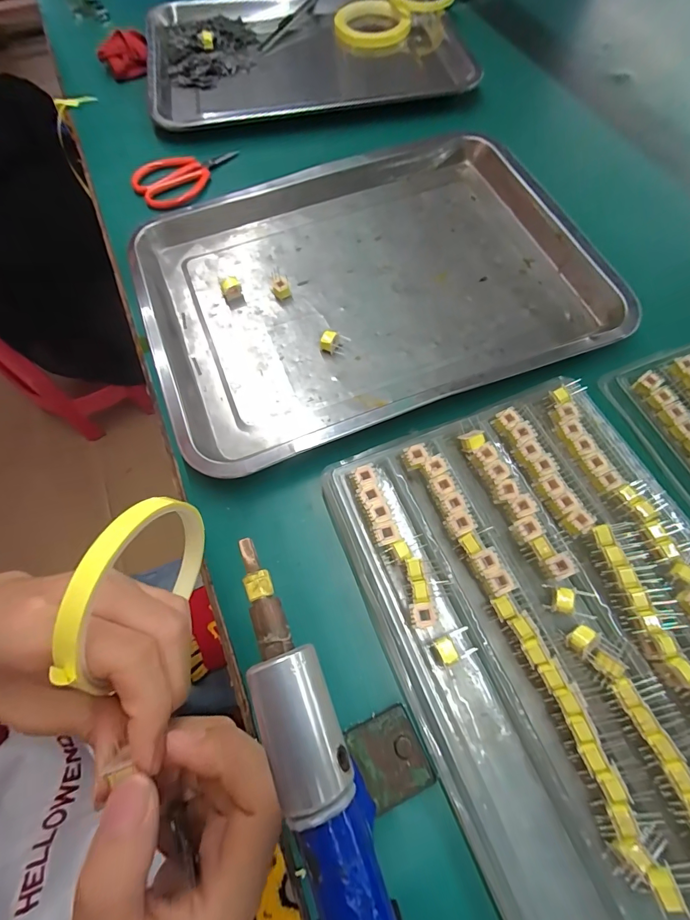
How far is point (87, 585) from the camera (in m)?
0.18
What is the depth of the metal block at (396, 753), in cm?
22.1
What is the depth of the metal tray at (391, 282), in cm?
35.1
